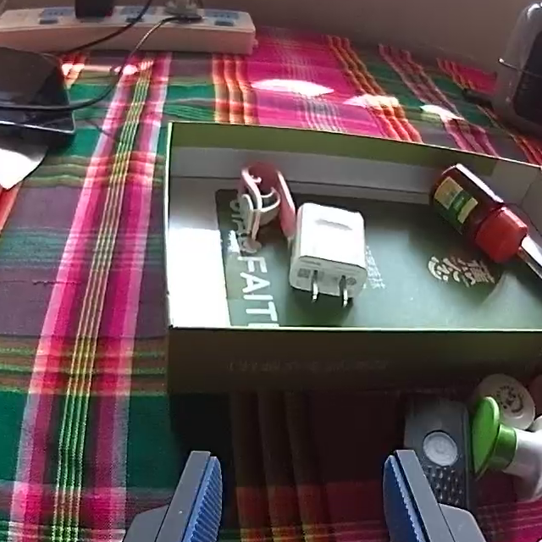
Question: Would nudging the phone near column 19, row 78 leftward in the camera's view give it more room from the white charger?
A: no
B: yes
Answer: B: yes

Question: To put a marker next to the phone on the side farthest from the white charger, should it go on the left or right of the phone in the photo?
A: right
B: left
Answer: B: left

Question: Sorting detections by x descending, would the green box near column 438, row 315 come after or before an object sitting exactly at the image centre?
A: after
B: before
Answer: B: before

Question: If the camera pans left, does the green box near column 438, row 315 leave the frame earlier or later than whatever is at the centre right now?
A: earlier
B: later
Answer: A: earlier

